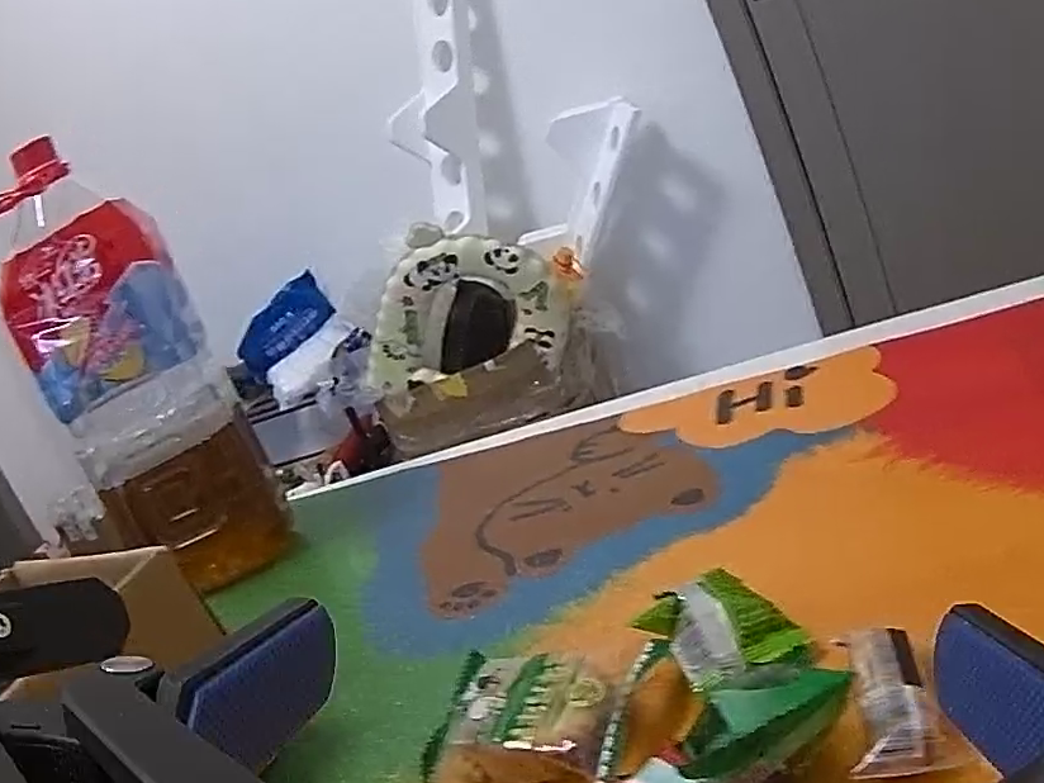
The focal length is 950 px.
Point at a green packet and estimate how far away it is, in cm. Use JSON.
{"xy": [717, 623], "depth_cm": 30.1}
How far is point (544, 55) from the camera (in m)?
1.851
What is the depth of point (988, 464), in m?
0.365
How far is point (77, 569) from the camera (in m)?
0.363
